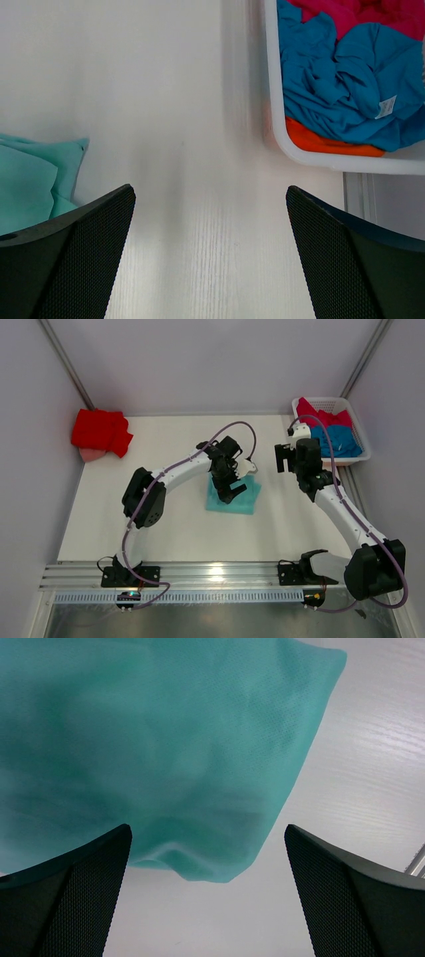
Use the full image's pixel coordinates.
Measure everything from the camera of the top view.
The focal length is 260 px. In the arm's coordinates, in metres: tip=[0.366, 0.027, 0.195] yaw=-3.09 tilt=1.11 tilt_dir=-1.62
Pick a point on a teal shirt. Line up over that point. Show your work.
Teal shirt: pixel (26, 189)
Spot straight below the gripper: (181, 205)
Error right in the picture ≈ -0.155 m
Error up in the picture ≈ 0.010 m
Picture right, in the arm's axes = (cos(yaw), sin(yaw)) = (cos(-3.09), sin(-3.09)) = (-0.999, -0.052)
Picture up, in the arm's axes = (-sin(yaw), cos(yaw)) = (0.052, -0.999)
Move = error right × picture right + error up × picture up = -0.155 × (-0.999, -0.052) + 0.010 × (0.052, -0.999) = (0.155, -0.002) m
Target = tip + move = (0.366, 0.027) + (0.155, -0.002) = (0.521, 0.025) m
Distance to move = √(0.155² + (-0.002)²) = 0.155 m
Lined up before moving (within 0.02 m)? 0.155 ≥ 0.02, so no
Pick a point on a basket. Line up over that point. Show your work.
Basket: pixel (319, 159)
Spot straight below the gripper: (181, 205)
Error right in the picture ≈ 0.125 m
Error up in the picture ≈ 0.043 m
Picture right, in the arm's axes = (cos(yaw), sin(yaw)) = (cos(-3.09), sin(-3.09)) = (-0.999, -0.052)
Picture up, in the arm's axes = (-sin(yaw), cos(yaw)) = (0.052, -0.999)
Move = error right × picture right + error up × picture up = 0.125 × (-0.999, -0.052) + 0.043 × (0.052, -0.999) = (-0.123, -0.049) m
Target = tip + move = (0.366, 0.027) + (-0.123, -0.049) = (0.243, -0.022) m
Distance to move = √((-0.123)² + (-0.049)²) = 0.132 m
Lined up before moving (within 0.02 m)? 0.132 ≥ 0.02, so no
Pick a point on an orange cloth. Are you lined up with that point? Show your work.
Orange cloth: pixel (325, 141)
Spot straight below the gripper: (181, 205)
Error right in the picture ≈ 0.161 m
Error up in the picture ≈ 0.074 m
Picture right, in the arm's axes = (cos(yaw), sin(yaw)) = (cos(-3.09), sin(-3.09)) = (-0.999, -0.052)
Picture up, in the arm's axes = (-sin(yaw), cos(yaw)) = (0.052, -0.999)
Move = error right × picture right + error up × picture up = 0.161 × (-0.999, -0.052) + 0.074 × (0.052, -0.999) = (-0.157, -0.082) m
Target = tip + move = (0.366, 0.027) + (-0.157, -0.082) = (0.209, -0.055) m
Distance to move = √((-0.157)² + (-0.082)²) = 0.177 m
Lined up (within 0.02 m)? 0.177 ≥ 0.02, so no
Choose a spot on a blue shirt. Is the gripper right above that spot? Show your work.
Blue shirt: pixel (345, 87)
Spot straight below the gripper: (181, 205)
Error right in the picture ≈ 0.190 m
Error up in the picture ≈ 0.142 m
Picture right, in the arm's axes = (cos(yaw), sin(yaw)) = (cos(-3.09), sin(-3.09)) = (-0.999, -0.052)
Picture up, in the arm's axes = (-sin(yaw), cos(yaw)) = (0.052, -0.999)
Move = error right × picture right + error up × picture up = 0.190 × (-0.999, -0.052) + 0.142 × (0.052, -0.999) = (-0.182, -0.152) m
Target = tip + move = (0.366, 0.027) + (-0.182, -0.152) = (0.184, -0.125) m
Distance to move = √((-0.182)² + (-0.152)²) = 0.237 m
Lined up (within 0.02 m)? 0.237 ≥ 0.02, so no
